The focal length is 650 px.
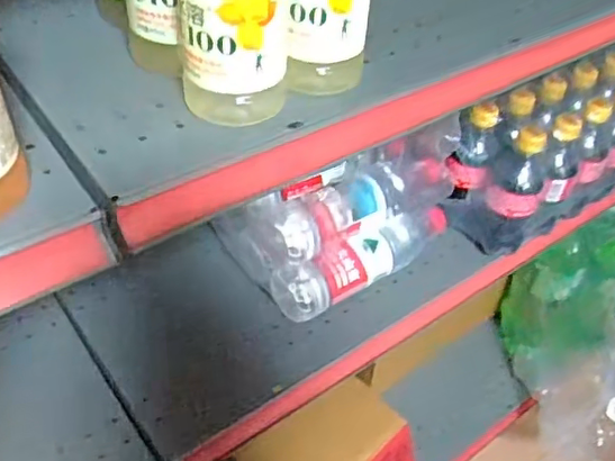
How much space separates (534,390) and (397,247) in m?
0.559

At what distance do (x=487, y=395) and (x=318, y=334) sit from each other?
1.880 feet

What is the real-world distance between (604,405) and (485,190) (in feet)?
1.535

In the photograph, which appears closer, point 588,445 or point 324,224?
point 324,224

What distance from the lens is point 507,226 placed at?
0.770 metres

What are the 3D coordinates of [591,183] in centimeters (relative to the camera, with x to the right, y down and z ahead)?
(35.9, -5.9, 80.7)

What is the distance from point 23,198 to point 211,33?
0.135m

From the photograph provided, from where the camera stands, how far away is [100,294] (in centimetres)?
66.7

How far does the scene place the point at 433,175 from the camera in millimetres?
737

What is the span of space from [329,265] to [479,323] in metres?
0.577

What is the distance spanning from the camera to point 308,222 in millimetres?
650

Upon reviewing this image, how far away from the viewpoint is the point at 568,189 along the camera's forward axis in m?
0.759

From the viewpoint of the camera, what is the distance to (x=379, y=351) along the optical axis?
2.262 feet

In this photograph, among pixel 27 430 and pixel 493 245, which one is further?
pixel 493 245

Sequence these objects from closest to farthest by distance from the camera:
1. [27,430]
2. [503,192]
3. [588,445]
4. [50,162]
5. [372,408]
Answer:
[50,162], [27,430], [503,192], [372,408], [588,445]

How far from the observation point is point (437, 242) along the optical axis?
2.538 ft

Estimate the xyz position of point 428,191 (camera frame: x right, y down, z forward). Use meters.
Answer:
(0.140, -0.045, 0.745)

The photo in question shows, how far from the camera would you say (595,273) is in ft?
3.283

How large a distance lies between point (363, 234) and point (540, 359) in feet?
1.879

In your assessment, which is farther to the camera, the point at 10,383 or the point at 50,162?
the point at 10,383

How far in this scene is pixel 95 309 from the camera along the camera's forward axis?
66.4cm

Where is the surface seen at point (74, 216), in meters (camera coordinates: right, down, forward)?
(-0.123, -0.007, 0.352)

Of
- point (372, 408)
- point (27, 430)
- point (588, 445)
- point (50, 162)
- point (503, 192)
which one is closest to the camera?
point (50, 162)
